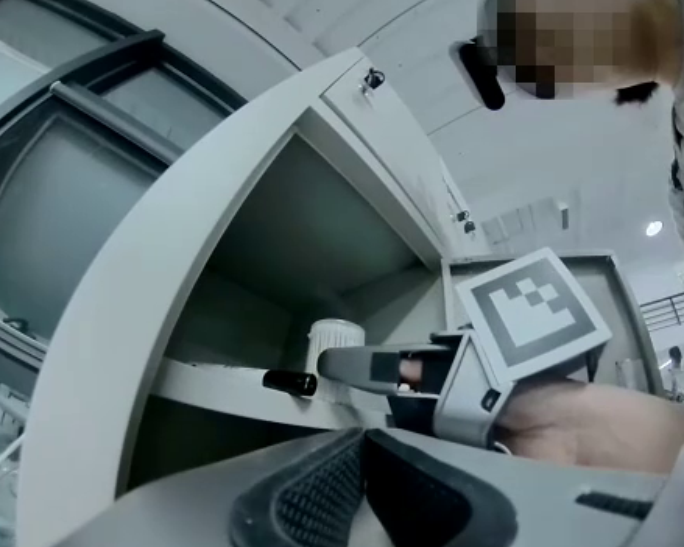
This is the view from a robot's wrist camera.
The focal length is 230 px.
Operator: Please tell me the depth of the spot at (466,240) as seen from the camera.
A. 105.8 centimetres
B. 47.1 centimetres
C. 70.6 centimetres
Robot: B
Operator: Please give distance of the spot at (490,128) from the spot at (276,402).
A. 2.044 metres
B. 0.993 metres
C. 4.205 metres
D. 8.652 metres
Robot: A
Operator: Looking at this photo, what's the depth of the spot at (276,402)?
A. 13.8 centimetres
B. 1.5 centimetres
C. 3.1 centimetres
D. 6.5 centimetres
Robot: A
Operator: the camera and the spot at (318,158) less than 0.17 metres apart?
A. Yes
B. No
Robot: B
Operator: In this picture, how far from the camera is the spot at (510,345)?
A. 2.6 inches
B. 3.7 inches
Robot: B
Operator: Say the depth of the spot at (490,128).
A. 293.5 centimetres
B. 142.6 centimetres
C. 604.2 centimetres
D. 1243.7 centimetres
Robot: B
